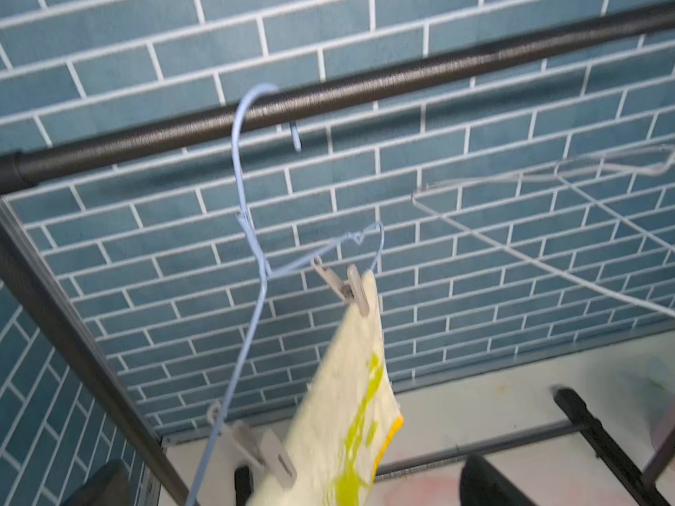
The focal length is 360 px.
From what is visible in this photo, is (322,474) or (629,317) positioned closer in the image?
(322,474)

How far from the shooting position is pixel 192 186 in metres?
0.467

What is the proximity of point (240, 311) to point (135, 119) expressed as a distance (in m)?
0.312

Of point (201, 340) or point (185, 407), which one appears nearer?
point (201, 340)

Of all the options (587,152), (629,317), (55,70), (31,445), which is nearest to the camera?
(55,70)

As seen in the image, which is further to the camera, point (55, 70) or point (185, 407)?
point (185, 407)

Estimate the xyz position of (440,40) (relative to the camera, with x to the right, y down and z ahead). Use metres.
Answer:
(0.121, -0.242, 0.463)

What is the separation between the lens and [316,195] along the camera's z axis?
0.509 metres

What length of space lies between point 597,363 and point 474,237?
385 millimetres

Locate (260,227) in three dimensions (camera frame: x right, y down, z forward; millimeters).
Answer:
(-114, -33, 513)

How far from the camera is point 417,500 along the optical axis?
576 millimetres

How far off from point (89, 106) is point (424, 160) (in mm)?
434

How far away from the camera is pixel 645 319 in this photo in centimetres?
82.2

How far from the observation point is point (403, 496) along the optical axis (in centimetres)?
58.2

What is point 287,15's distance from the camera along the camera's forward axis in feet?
1.327

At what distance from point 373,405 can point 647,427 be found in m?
0.542

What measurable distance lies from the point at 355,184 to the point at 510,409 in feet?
1.602

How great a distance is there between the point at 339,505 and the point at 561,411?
52.5 cm

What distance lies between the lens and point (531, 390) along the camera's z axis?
0.722 meters

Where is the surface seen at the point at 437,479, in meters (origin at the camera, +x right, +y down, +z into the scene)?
(0.156, 0.340, 0.600)

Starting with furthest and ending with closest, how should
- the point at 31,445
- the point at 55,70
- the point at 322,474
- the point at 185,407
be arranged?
the point at 185,407 > the point at 31,445 > the point at 55,70 > the point at 322,474

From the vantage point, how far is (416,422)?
68.3 centimetres

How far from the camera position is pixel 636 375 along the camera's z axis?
0.736 meters
